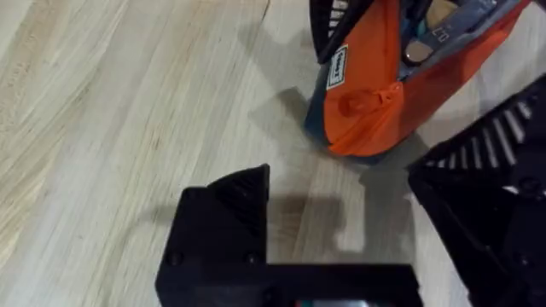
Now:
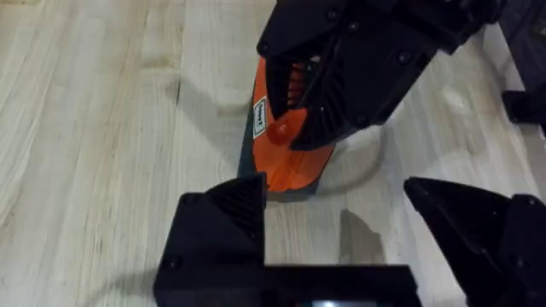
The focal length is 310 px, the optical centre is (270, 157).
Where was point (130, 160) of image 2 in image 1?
[201, 69]
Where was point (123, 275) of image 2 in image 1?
[170, 177]
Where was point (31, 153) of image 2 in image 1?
[113, 39]
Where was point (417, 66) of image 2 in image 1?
moved
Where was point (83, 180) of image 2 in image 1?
[154, 77]
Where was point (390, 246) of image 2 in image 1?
hidden
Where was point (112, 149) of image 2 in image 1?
[187, 54]
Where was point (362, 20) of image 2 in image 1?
out of view
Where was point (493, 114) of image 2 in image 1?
out of view
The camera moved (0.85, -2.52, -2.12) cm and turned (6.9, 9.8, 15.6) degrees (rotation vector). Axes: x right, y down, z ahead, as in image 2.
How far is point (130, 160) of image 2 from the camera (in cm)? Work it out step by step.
Match in image 1: (201, 69)
Lens distortion: small
With the camera's turn undone = (201, 69) rotated by (-6.9, -9.8, -15.6) degrees = (128, 133)
Shift in y = 133 - 160 = -27 px
Pixels from centre = 133 - 157 = -24 px
Depth = (focal length * move down - pixels from centre * move ahead) / shift = (310 * (-2.52) - (-24) * (-2.12)) / (-27) = (-781.2 - 50.88) / (-27) = -832.08 / (-27) = 30.8 cm
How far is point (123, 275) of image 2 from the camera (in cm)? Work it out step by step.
Match in image 1: (170, 177)
Lens distortion: small
With the camera's turn undone = (170, 177) rotated by (-6.9, -9.8, -15.6) degrees = (121, 254)
Shift in y = 254 - 275 = -21 px
Pixels from centre = 254 - 157 = 97 px
Depth = (focal length * move down - pixels from centre * move ahead) / shift = (310 * (-2.52) - 97 * (-2.12)) / (-21) = (-781.2 - (-205.64)) / (-21) = -575.56 / (-21) = 27.4 cm
